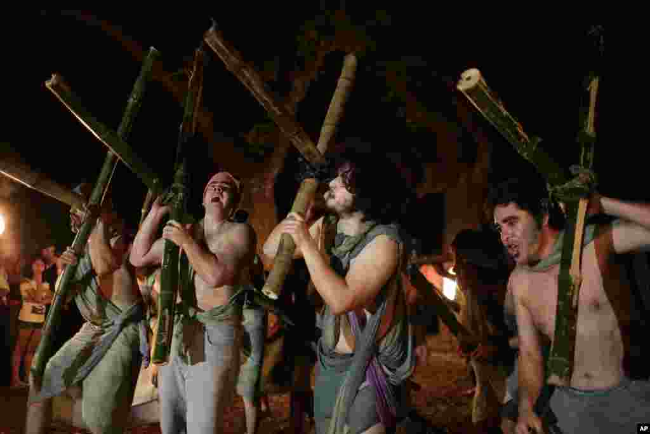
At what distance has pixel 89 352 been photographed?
4.62 metres

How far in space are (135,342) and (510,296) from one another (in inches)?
124

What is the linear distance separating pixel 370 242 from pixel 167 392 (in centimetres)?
193

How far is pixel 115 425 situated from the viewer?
4484 millimetres

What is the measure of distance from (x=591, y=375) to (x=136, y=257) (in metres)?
3.31

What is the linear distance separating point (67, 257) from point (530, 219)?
11.5ft

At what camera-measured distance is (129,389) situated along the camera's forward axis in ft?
15.2

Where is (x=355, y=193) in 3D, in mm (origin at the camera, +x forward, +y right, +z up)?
(3377, 191, 146)

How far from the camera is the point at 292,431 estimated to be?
6.48 m

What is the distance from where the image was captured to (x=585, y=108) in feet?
9.75

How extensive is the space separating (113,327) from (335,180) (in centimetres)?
257

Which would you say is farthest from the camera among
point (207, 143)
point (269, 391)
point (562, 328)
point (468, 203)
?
point (468, 203)

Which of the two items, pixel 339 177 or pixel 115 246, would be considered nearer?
pixel 339 177

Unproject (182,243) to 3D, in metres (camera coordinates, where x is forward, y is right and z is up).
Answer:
(3.79, -0.99, -0.18)

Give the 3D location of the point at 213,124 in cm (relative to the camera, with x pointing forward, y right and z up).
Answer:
(1056, -216, 180)

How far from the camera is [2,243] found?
11422 millimetres

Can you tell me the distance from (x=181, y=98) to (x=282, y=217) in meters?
10.2

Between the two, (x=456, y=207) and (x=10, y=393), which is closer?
(x=10, y=393)

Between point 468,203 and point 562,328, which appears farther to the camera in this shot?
point 468,203

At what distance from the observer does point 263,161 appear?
11.4m

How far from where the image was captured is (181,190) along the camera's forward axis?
4.12m

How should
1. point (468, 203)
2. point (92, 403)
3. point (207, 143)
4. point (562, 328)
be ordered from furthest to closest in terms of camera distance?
point (468, 203) > point (207, 143) > point (92, 403) > point (562, 328)

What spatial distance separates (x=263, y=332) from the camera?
5.49 metres
